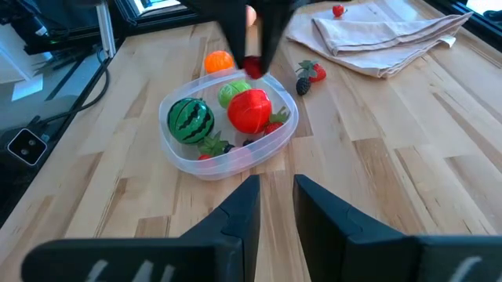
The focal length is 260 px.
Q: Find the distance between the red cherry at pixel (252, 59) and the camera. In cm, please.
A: Roughly 25.6 centimetres from the viewpoint.
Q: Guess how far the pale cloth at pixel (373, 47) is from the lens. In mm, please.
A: It's 441 millimetres away.
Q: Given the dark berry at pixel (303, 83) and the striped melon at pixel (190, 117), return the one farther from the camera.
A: That's the dark berry.
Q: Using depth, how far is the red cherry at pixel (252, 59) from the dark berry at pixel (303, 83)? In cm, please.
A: Best guess: 14.9 centimetres.
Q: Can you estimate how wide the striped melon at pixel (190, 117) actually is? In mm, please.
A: Around 54 millimetres, I'd say.
